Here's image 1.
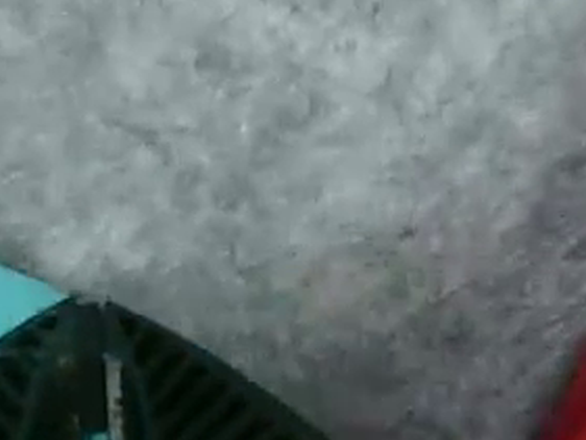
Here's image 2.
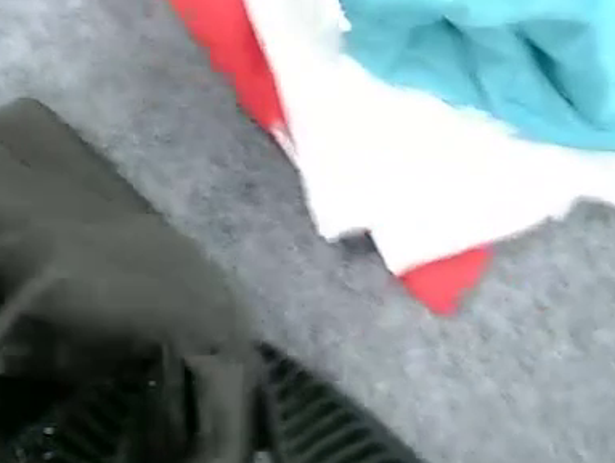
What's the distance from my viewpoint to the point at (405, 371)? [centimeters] 23.4 cm
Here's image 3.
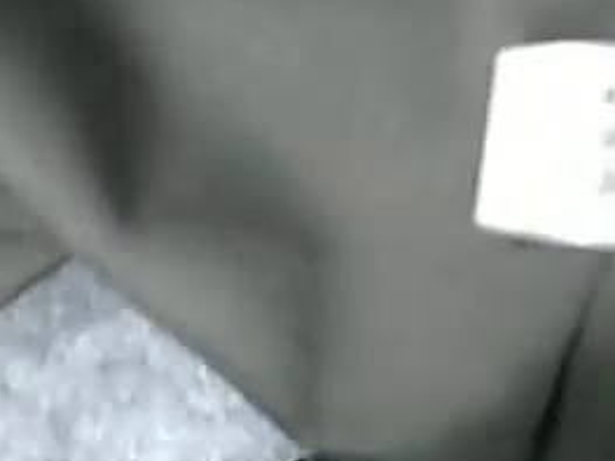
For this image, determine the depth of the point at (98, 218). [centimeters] 10.3 cm
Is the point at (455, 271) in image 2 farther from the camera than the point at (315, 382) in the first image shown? Yes
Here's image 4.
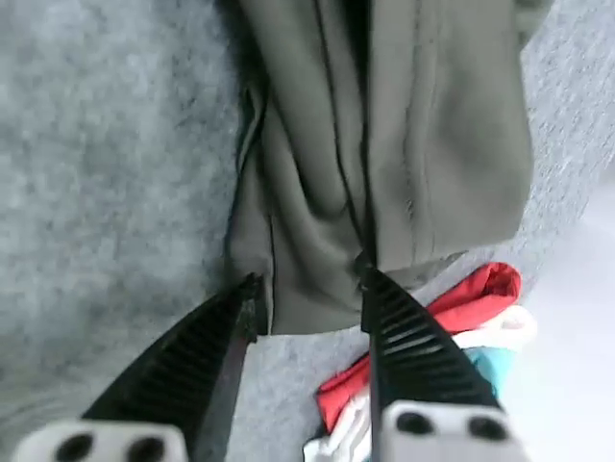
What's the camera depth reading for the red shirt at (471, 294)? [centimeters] 29.4 cm
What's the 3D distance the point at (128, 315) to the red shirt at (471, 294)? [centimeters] 22.9 cm
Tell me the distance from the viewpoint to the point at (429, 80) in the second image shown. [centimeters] 22.3 cm
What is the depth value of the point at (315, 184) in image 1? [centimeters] 12.1 cm
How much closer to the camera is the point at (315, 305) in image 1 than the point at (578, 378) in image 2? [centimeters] 12.9 cm
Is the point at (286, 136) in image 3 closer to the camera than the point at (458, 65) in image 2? Yes
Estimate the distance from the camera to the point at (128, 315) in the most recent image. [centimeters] 14.2 cm
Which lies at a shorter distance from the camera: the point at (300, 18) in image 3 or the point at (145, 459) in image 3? The point at (300, 18) in image 3
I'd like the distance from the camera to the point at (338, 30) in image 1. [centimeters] 11.4 cm
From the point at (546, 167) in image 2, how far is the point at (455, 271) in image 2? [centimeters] 4.3 cm
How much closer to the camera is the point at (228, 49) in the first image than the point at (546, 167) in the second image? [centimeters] 13.1 cm
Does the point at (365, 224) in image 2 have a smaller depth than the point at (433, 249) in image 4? No
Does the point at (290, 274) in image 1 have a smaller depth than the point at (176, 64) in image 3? No
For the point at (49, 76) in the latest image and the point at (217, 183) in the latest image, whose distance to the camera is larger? The point at (217, 183) in the latest image
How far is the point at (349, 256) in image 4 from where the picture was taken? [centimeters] 14.1 cm
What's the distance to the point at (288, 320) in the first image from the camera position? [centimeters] 12.7 cm
